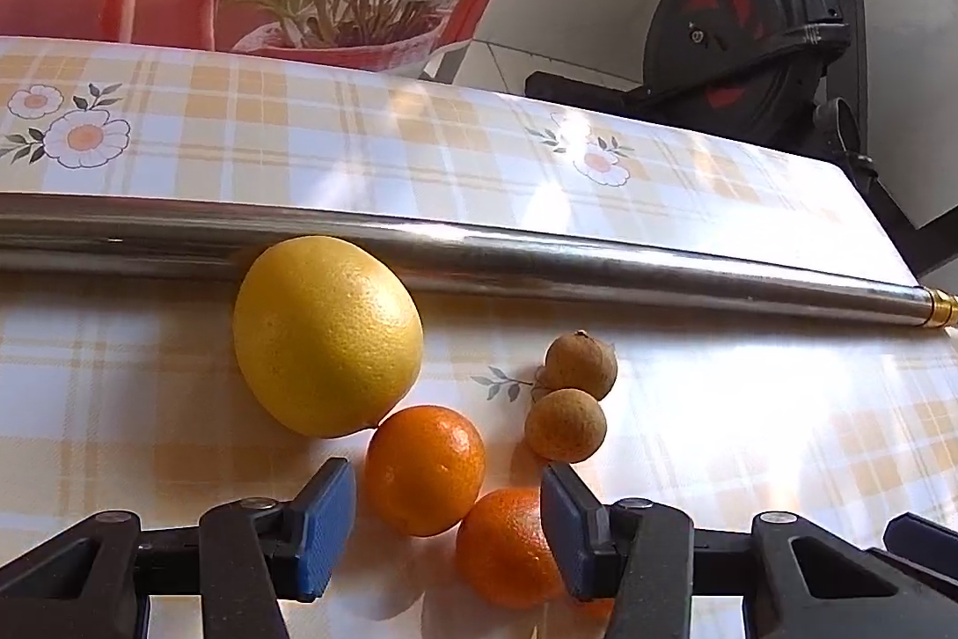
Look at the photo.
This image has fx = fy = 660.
Prompt: Guess how far the large yellow citrus is from the lens. Use millimeters. No need to be exact.
Response: 174 mm

Prompt: Depth estimate for the exercise bike, please. Use millimeters. No need to be exact.
Response: 1018 mm

Prompt: How far are the exercise bike at pixel (754, 46) and the large yellow citrus at pixel (328, 336) from each other, in millimeters? No need to be exact.
Response: 1141 mm

Prompt: width of the large yellow citrus, in millimeters? No need to be exact.
Response: 57 mm

